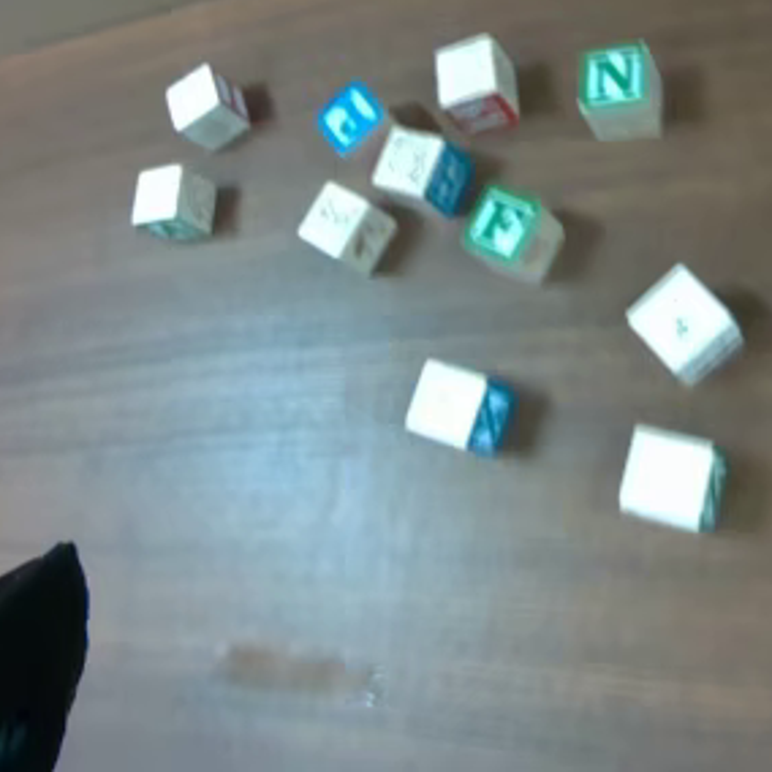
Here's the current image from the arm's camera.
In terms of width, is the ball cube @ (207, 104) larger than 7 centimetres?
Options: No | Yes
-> No
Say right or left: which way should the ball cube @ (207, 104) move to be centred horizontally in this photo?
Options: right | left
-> right
